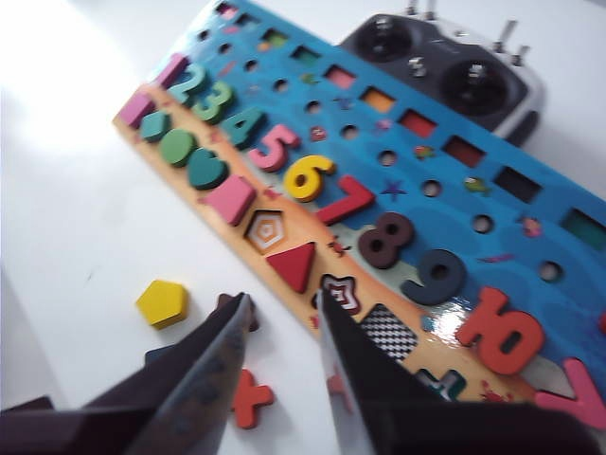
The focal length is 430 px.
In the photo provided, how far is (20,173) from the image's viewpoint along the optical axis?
393 mm

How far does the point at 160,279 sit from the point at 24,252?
0.143 m

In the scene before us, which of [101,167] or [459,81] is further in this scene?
[101,167]

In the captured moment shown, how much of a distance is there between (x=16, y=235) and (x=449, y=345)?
0.355m

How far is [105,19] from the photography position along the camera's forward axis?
446 millimetres

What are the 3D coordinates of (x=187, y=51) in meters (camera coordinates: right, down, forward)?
(-0.103, -0.149, 0.370)

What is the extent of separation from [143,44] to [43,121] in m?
0.120

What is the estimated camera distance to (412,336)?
9.60 inches

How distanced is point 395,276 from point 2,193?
0.361 m

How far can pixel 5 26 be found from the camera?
502 millimetres

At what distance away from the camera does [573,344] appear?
219 mm

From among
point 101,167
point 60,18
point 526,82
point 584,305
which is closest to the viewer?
point 584,305

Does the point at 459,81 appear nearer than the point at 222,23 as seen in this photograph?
Yes

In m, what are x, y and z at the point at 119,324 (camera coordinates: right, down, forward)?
(-0.134, 0.070, 0.307)

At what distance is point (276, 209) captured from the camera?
0.292 m

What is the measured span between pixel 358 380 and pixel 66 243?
0.342 metres

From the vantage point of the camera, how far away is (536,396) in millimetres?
213

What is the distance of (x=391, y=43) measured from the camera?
0.319 metres

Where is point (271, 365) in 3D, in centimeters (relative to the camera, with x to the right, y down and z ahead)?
(-2.3, 8.5, 26.2)

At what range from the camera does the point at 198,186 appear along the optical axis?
31.6 cm

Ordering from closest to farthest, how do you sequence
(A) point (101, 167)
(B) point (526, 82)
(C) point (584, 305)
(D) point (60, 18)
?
1. (C) point (584, 305)
2. (B) point (526, 82)
3. (A) point (101, 167)
4. (D) point (60, 18)

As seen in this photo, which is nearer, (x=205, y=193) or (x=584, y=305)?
(x=584, y=305)

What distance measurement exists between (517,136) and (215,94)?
22.0 centimetres
